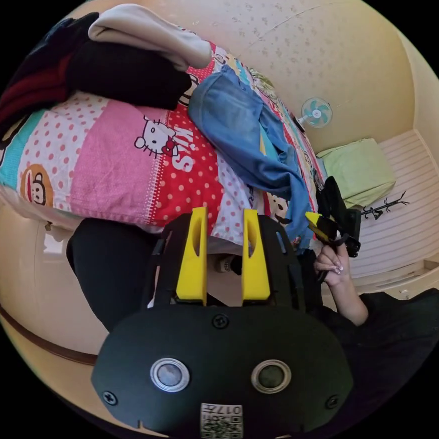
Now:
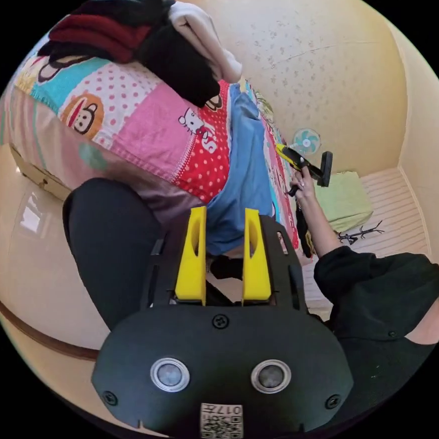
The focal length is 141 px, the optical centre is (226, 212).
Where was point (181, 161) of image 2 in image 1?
[148, 199]
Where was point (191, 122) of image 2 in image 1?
[153, 141]
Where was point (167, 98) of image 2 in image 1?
[117, 121]
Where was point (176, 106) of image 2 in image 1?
[128, 128]
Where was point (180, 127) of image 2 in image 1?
[138, 155]
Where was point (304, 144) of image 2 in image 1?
[314, 115]
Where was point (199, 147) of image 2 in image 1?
[169, 171]
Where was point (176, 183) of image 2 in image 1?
[153, 224]
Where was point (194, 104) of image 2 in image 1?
[163, 108]
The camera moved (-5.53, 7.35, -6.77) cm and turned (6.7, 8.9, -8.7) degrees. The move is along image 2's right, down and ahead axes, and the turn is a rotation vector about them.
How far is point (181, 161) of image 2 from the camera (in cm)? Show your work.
In image 1: (148, 199)
Lens distortion: too large to triangulate
Estimated depth ≈ 23.2 cm
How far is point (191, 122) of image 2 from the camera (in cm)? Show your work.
In image 1: (153, 141)
Lens distortion: too large to triangulate
Estimated depth ≈ 25.2 cm
